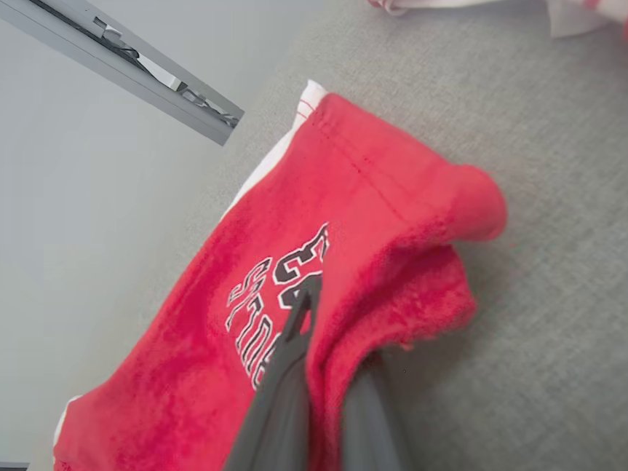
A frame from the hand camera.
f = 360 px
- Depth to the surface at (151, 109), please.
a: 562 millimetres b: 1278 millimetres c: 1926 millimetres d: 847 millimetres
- a: 562 millimetres
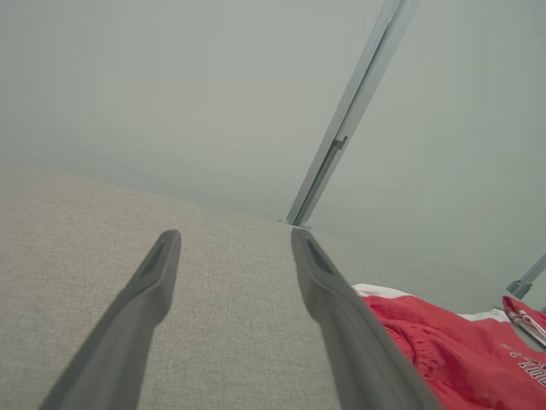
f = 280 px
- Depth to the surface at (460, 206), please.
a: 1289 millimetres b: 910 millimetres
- b: 910 millimetres
